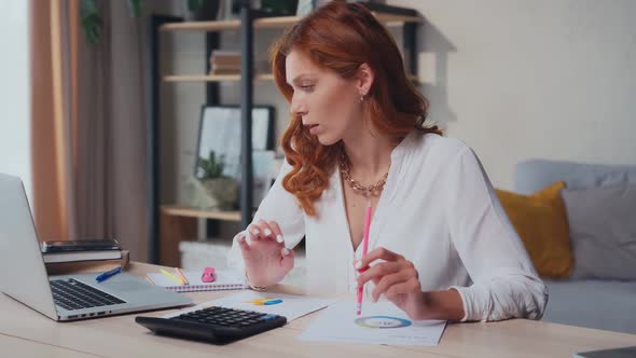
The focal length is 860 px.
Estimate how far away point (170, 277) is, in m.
1.843
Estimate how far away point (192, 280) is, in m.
1.788
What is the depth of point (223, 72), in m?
4.012
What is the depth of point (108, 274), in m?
1.825
